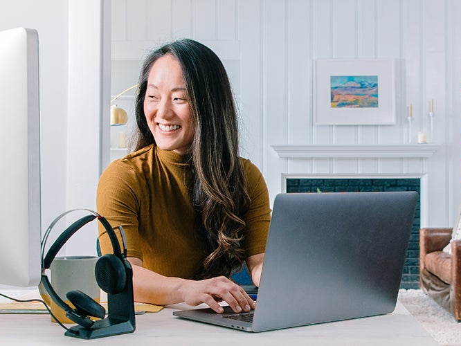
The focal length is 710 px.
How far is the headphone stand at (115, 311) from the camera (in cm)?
103.2
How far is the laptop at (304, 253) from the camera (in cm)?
110.6
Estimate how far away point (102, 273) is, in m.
1.024
